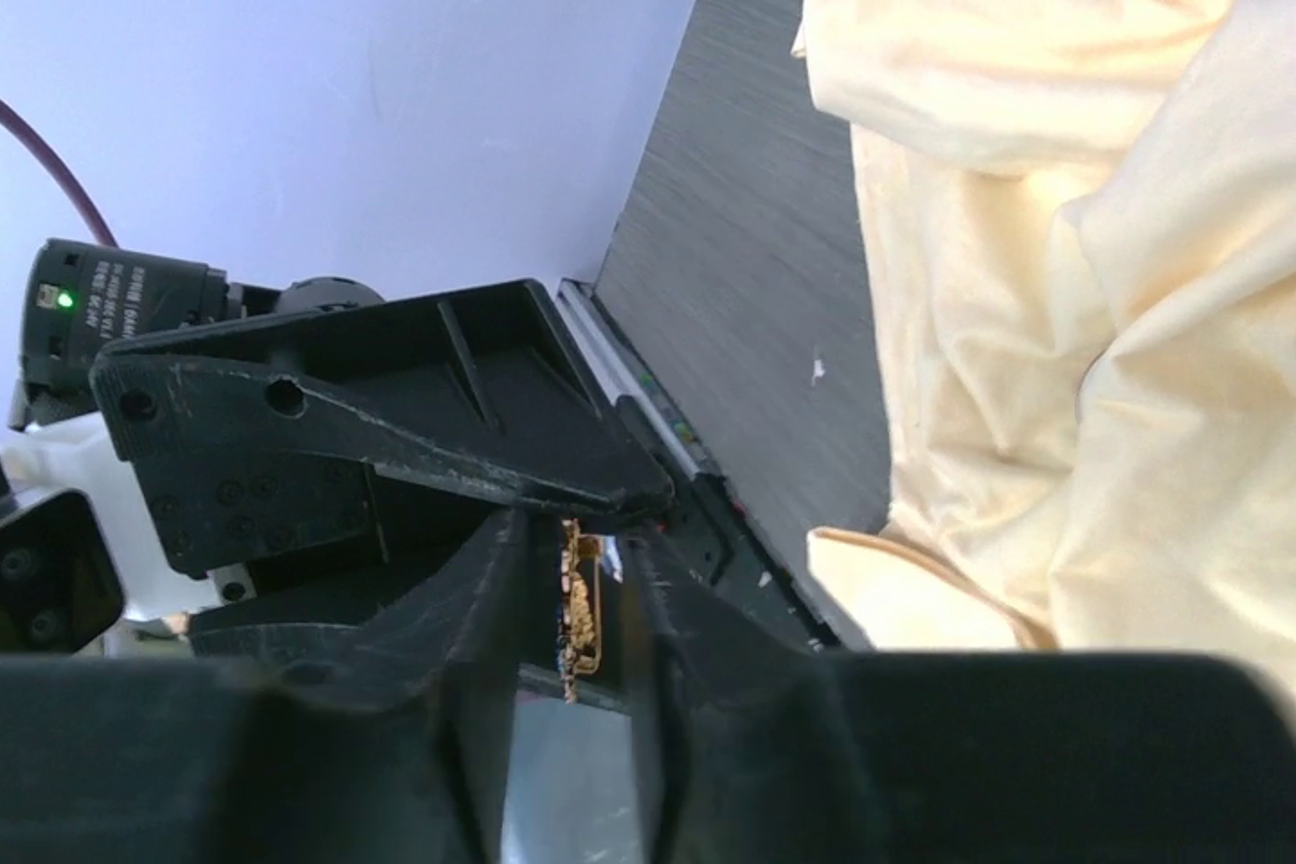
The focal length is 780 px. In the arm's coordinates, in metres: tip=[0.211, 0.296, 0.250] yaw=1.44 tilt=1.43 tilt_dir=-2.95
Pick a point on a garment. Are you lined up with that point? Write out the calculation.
Garment: at (1098, 139)
Where the gripper would land if it went straight down: (1247, 595)
Error right in the image ≈ 0.014 m (measured in the arm's xy plane; from this camera angle, the point appears left of the landing spot)
Error up in the image ≈ 0.147 m
Image right, in the arm's axes = (cos(yaw), sin(yaw)) = (cos(1.44), sin(1.44)) = (0.130, 0.991)
Image up, in the arm's axes = (-sin(yaw), cos(yaw)) = (-0.991, 0.130)
Move = error right × image right + error up × image up = 0.014 × (0.130, 0.991) + 0.147 × (-0.991, 0.130) = (-0.144, 0.033) m
Target = tip + move = (0.211, 0.296) + (-0.144, 0.033) = (0.067, 0.329) m
Length of the move = √((-0.144)² + 0.033²) = 0.148 m
Lined up (within 0.02 m)? 0.148 ≥ 0.02, so no
